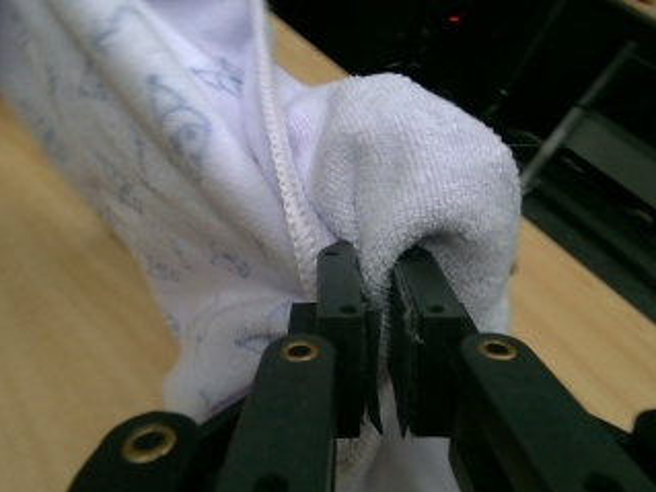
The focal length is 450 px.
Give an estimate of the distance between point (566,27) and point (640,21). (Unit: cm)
87.1
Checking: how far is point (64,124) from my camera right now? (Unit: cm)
15.1
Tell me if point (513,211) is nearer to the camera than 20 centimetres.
Yes
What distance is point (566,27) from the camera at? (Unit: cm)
168.8
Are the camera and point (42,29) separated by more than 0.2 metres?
No
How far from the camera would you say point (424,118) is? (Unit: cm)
9.7
